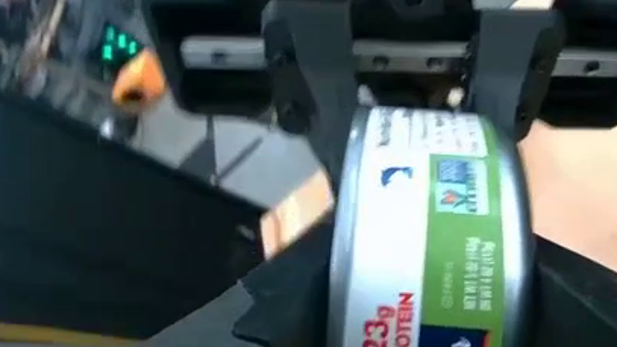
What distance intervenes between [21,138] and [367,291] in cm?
172.8

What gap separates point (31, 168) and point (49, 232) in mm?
198

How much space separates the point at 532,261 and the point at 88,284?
5.666 feet

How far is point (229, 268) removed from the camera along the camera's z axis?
6.303 feet

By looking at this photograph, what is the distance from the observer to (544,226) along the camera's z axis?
526 millimetres

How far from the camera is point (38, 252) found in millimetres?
1554

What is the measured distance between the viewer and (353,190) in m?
0.087

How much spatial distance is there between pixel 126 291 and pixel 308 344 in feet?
5.726

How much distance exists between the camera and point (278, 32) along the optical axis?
0.165 metres

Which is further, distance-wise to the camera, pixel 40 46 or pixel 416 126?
pixel 40 46

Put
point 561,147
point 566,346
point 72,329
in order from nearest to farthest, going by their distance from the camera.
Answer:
point 566,346 < point 561,147 < point 72,329

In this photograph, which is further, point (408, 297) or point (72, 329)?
point (72, 329)

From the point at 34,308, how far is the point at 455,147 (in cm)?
168.4

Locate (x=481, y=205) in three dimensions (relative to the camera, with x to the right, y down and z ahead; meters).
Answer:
(0.030, 0.006, 0.082)

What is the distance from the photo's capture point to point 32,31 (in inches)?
166.44

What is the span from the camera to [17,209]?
1.541m

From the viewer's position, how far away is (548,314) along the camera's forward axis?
0.248 feet

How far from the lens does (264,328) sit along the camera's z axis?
0.064m

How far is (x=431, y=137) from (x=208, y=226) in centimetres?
186.4

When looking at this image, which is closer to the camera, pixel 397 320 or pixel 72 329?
pixel 397 320

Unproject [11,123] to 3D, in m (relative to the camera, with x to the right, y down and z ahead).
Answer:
(-0.869, -0.149, 1.564)

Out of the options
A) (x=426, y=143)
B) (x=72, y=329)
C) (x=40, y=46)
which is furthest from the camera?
(x=40, y=46)

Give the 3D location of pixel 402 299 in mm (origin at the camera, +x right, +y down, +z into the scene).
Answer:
(15, 20, 78)
